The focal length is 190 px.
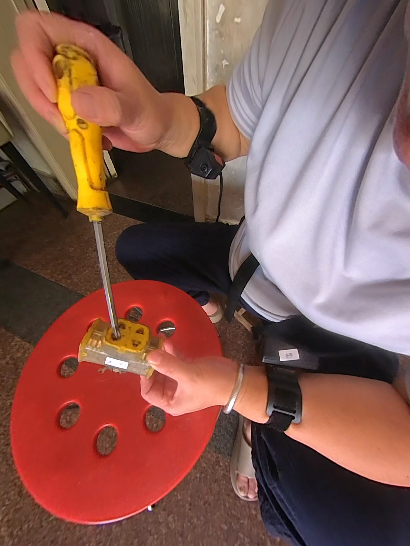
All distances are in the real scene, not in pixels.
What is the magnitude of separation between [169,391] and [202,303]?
1.412 feet

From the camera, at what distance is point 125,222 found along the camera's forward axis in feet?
3.576

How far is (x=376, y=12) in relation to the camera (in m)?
0.122

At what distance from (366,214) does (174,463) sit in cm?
33.9

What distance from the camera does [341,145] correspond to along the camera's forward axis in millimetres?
159

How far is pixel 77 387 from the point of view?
286 millimetres

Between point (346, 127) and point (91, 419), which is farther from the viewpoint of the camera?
point (91, 419)

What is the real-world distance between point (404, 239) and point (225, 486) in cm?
71.9

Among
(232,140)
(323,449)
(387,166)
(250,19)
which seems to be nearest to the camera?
(387,166)

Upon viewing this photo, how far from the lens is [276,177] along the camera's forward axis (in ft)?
0.654

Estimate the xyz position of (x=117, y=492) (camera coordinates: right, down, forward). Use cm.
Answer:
(-10.2, 25.6, 22.3)

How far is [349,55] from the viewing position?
5.39 inches

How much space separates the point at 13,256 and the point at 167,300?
3.556 feet

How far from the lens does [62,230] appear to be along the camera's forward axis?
1.074m

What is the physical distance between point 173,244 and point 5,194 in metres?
1.322

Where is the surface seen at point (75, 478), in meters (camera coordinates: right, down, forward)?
(-0.156, 0.246, 0.229)

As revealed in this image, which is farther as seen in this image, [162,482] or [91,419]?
[91,419]

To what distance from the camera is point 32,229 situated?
104.5 centimetres

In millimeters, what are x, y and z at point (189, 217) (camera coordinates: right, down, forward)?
(-87, -323, 1101)

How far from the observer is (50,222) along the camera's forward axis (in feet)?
3.567

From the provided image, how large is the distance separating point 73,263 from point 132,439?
92.5cm

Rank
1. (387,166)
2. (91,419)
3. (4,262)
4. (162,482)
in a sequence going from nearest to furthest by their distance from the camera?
1. (387,166)
2. (162,482)
3. (91,419)
4. (4,262)
